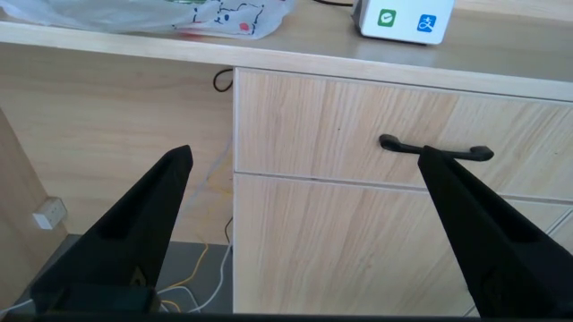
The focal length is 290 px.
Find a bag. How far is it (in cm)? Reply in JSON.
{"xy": [243, 19], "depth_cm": 27.8}
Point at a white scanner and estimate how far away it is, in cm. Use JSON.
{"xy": [405, 21], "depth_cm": 32.3}
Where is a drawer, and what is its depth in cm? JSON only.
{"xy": [313, 120], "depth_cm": 31.4}
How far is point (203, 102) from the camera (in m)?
0.808
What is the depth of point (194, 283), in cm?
104.9
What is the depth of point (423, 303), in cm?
58.0
